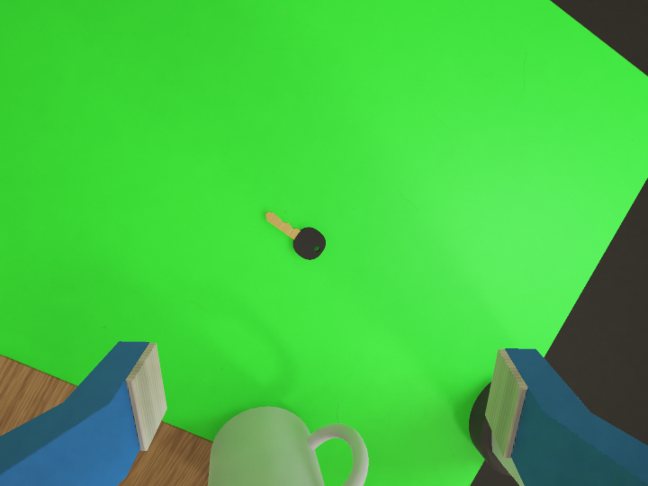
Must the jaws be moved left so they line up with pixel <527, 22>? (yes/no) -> No.
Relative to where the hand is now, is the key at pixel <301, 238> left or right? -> Measured against the claw, the key at pixel <301, 238> lies left.
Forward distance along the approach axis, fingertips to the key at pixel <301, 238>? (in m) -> The approach depth from the fingertips to the key at pixel <301, 238> is about 0.193 meters.
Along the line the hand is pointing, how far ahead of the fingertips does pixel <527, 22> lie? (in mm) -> Projected onto the approach axis, the distance from the fingertips to pixel <527, 22> comes to 261 millimeters.
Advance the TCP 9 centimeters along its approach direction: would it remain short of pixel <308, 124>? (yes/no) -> Yes.
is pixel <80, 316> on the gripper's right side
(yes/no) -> No.
